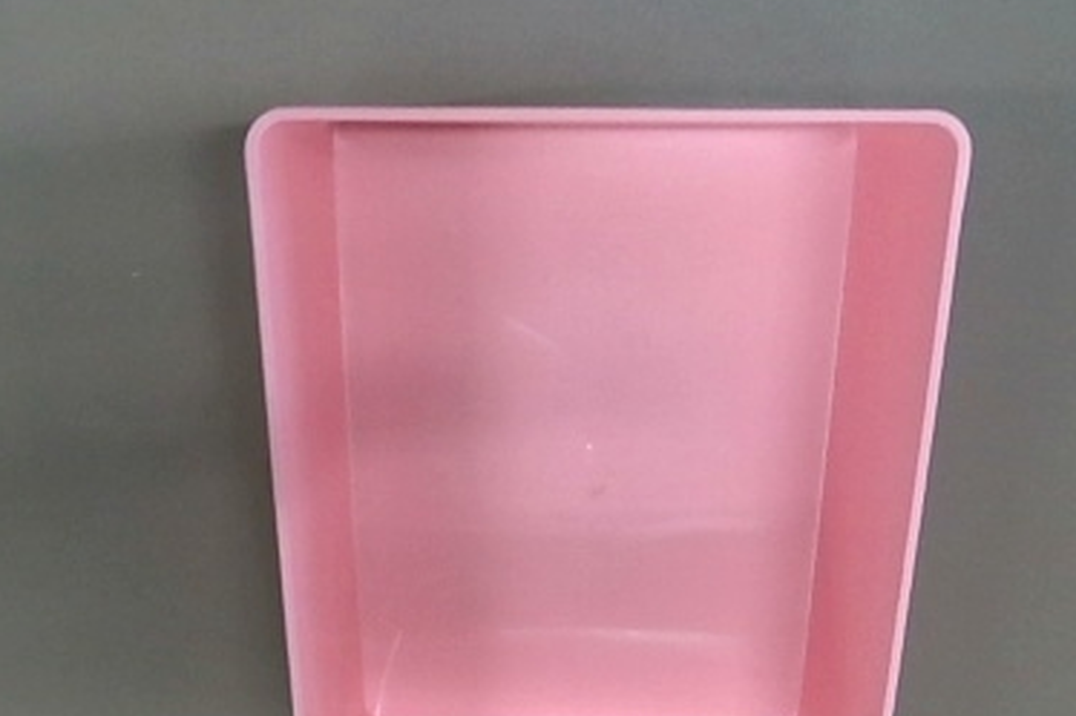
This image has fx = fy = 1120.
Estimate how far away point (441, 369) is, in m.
0.497
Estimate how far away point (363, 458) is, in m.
0.513
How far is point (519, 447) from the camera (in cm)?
51.0
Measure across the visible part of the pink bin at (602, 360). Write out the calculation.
Physical size ≈ 24.2 cm
Edge pixels: (277, 496), (922, 496)
Size in pixels = 922 - 277 = 645 px
